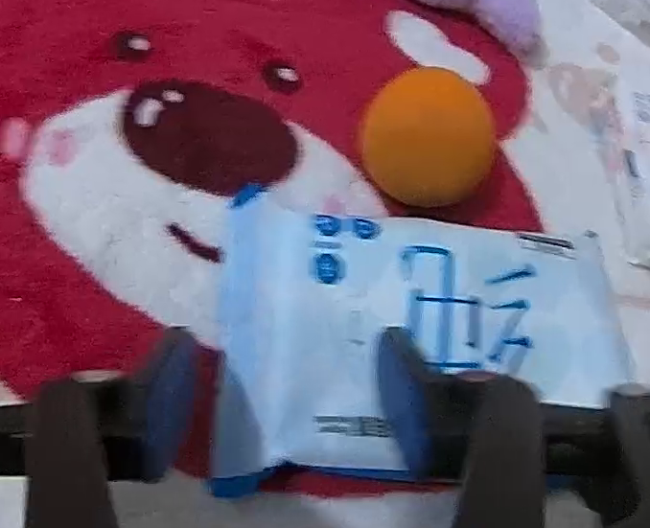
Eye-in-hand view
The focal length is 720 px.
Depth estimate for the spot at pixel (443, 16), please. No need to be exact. roughly 27 cm
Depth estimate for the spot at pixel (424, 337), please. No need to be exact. roughly 17 cm
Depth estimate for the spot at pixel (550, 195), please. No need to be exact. roughly 24 cm
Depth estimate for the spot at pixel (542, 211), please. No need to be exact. roughly 24 cm
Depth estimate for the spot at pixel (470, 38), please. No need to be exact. roughly 27 cm
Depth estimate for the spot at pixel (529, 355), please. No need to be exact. roughly 19 cm
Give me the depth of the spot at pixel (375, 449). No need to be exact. roughly 16 cm
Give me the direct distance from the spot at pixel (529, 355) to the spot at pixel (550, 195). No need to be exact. roughly 8 cm
